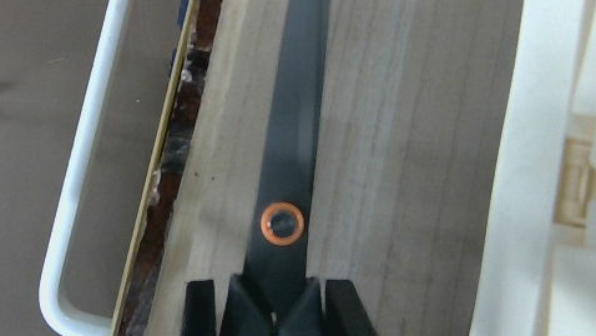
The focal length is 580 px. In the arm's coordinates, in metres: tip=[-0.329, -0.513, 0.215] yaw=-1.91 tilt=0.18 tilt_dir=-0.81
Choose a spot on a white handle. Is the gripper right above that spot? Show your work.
White handle: pixel (77, 325)
Spot straight below the gripper: (268, 319)
Gap right in the image ≈ -0.062 m
Gap up in the image ≈ -0.019 m
Image right, in the arm's axes = (cos(yaw), sin(yaw)) = (cos(-1.91), sin(-1.91)) = (-0.333, -0.943)
Image up, in the arm's axes = (-sin(yaw), cos(yaw)) = (0.943, -0.333)
Move = gap right * image right + gap up * image up = -0.062 * (-0.333, -0.943) + (-0.019) * (0.943, -0.333) = (0.003, 0.065) m
Goal = tip + move = (-0.329, -0.513) + (0.003, 0.065) = (-0.326, -0.448) m
Length of the move = sqrt(0.003^2 + 0.065^2) = 0.065 m
Lined up (within 0.02 m)? 0.065 >= 0.02, so no
